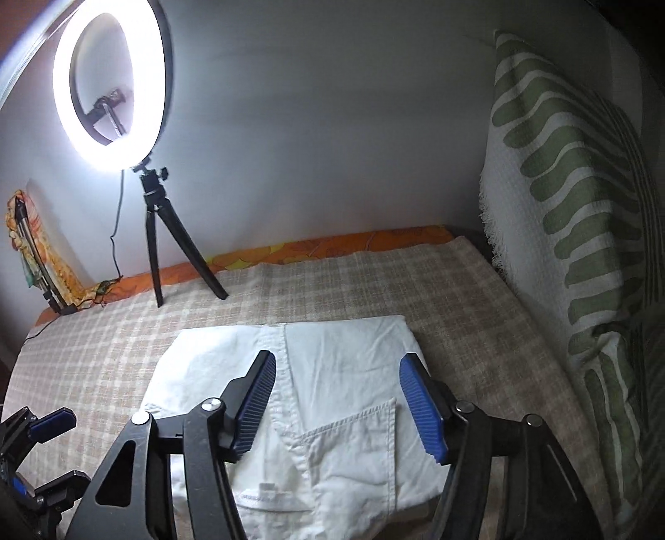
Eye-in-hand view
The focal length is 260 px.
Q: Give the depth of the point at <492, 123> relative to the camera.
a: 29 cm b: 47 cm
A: a
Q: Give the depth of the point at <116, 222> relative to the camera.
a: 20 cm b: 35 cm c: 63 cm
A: b
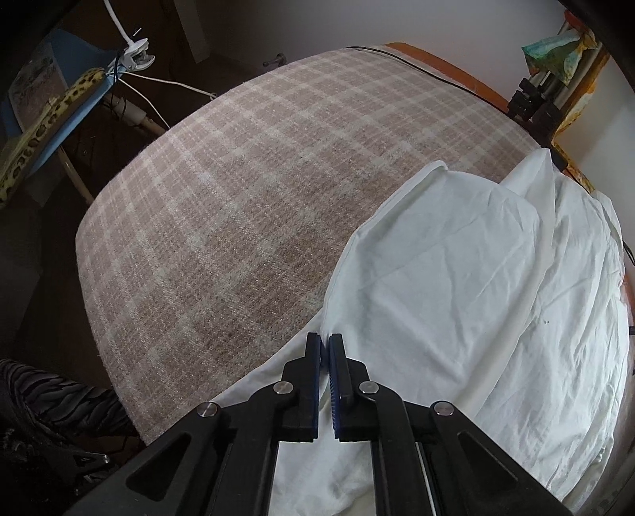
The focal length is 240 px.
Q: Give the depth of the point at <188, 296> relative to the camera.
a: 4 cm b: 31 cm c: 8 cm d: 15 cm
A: d
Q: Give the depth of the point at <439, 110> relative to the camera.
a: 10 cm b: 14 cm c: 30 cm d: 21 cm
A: d
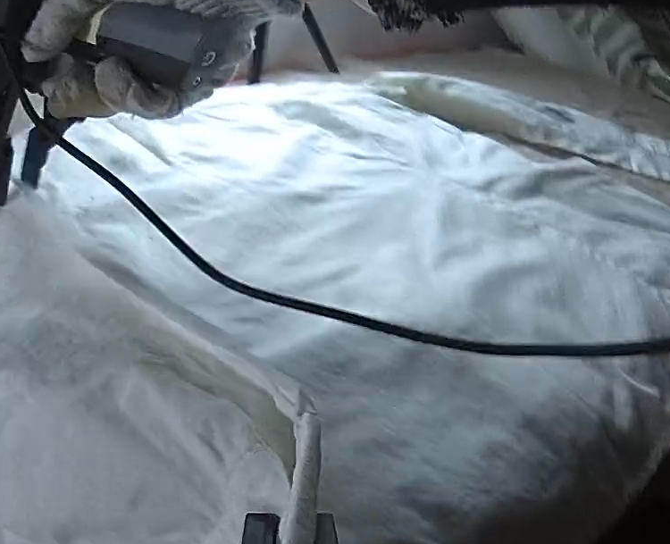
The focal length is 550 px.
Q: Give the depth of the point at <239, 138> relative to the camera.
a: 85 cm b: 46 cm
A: b
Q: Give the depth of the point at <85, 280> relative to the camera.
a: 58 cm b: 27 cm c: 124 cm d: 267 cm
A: b
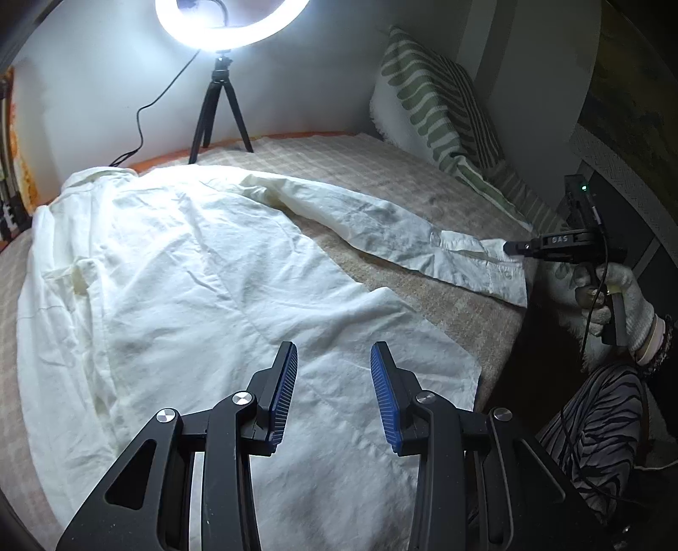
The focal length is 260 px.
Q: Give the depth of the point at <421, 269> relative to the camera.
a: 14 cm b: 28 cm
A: b
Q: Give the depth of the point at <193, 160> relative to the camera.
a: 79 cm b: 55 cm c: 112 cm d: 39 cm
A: d
